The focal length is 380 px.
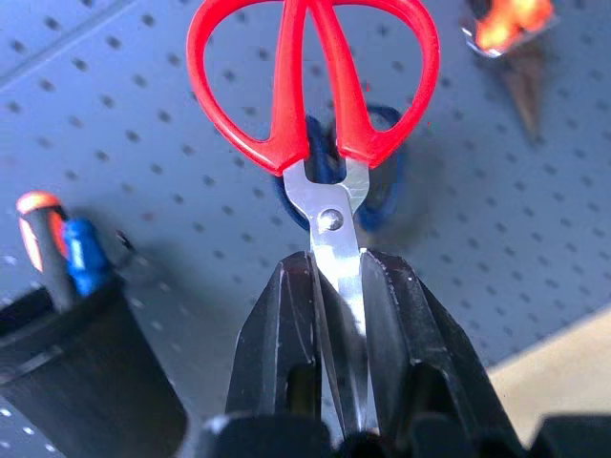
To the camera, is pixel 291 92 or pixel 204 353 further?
pixel 204 353

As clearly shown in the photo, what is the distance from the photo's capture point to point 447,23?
0.225m

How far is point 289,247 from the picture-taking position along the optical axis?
0.274 metres

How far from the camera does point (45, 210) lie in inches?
8.78

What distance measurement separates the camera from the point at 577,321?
32.6cm

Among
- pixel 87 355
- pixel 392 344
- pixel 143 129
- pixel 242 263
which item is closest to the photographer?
pixel 392 344

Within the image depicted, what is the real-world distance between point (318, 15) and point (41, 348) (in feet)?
0.640

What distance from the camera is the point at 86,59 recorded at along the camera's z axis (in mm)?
221

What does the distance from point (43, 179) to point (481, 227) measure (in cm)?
30.6

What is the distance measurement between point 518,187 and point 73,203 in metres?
0.312

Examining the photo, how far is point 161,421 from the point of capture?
0.227 meters

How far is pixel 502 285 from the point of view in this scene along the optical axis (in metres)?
0.303

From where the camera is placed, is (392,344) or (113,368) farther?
(113,368)

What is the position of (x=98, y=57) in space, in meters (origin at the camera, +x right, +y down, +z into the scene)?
(-0.122, -0.104, 0.221)

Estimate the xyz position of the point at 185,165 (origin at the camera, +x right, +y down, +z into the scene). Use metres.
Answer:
(-0.078, -0.044, 0.248)

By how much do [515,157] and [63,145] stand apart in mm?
302

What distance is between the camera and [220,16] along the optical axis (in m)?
0.126

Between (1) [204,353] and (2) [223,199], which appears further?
(1) [204,353]

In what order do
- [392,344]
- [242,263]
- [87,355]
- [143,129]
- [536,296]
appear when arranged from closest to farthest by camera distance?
[392,344], [87,355], [143,129], [242,263], [536,296]

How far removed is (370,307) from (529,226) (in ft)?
0.829

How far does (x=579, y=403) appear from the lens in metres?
0.278

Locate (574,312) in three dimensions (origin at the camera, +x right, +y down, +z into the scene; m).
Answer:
(0.235, 0.070, 0.322)

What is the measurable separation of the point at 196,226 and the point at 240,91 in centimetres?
9.6
